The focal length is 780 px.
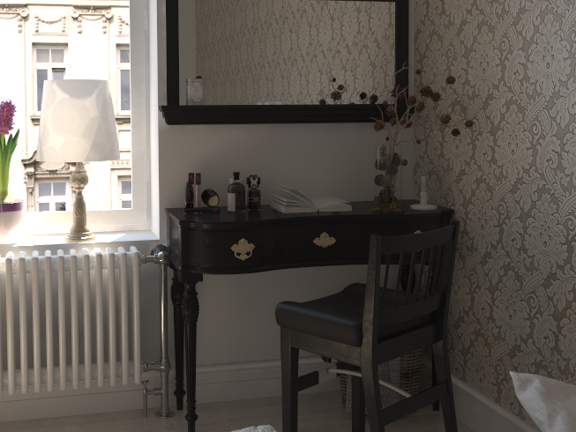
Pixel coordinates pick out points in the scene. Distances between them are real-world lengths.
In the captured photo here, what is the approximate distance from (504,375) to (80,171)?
1.77 m

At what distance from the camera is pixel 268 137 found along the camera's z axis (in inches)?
128

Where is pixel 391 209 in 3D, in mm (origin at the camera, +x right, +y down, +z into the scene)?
(401, -29, 3099)

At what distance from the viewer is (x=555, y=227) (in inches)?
101

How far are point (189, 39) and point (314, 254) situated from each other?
100 centimetres

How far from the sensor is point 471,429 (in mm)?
3111

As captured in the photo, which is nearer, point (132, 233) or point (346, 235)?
point (346, 235)

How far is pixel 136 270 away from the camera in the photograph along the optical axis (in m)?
2.99

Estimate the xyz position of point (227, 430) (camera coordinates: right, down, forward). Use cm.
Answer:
(-24, 82, 304)

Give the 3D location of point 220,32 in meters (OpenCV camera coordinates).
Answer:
(-0.28, -0.75, 3.12)

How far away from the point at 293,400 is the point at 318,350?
0.23 metres

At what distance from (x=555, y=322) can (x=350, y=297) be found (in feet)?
2.15

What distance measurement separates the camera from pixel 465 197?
307 centimetres

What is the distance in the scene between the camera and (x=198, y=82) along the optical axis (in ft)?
10.1

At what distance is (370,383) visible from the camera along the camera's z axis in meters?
2.40

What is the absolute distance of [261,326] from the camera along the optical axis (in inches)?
132

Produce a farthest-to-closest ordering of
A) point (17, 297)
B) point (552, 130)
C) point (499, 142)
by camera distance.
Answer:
point (17, 297)
point (499, 142)
point (552, 130)

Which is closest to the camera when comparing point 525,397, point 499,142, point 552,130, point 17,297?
point 525,397

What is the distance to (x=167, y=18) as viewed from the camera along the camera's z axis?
303 cm

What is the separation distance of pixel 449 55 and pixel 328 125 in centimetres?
57

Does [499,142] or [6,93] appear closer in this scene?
[499,142]

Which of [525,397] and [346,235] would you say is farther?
[346,235]

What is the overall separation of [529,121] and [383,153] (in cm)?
65
